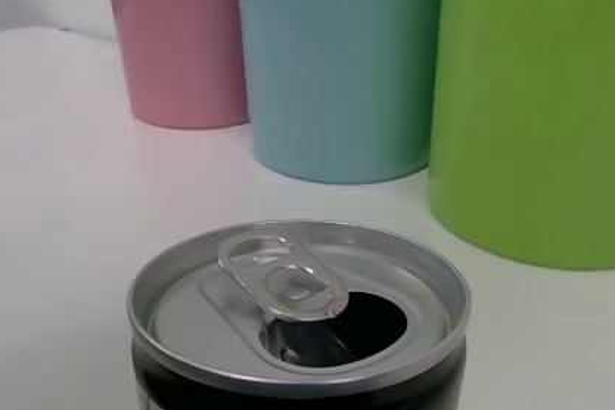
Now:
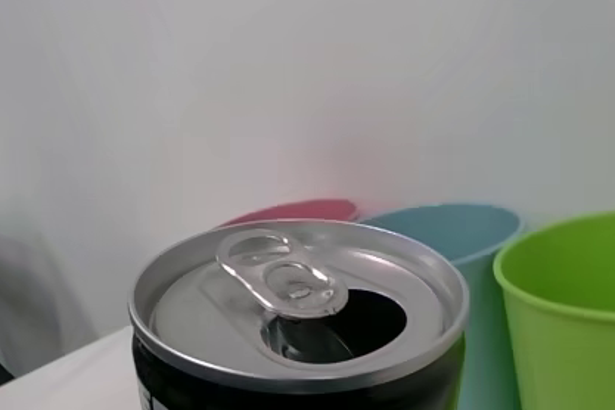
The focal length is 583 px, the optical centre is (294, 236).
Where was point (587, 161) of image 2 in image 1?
out of view
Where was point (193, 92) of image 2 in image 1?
out of view
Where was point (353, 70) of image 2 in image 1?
out of view
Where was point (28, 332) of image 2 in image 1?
out of view
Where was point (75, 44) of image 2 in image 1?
out of view
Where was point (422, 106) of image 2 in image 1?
out of view
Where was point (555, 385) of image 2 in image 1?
out of view
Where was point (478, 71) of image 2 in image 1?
out of view
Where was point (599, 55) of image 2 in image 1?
out of view
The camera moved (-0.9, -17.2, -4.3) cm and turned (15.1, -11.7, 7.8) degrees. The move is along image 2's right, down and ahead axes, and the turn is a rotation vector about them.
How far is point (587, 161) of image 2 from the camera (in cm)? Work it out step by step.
Match in image 1: out of view, so can't triangulate
Depth ≈ 43.3 cm
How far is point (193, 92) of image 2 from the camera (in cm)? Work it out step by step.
Match in image 1: out of view, so can't triangulate
Depth ≈ 78.0 cm
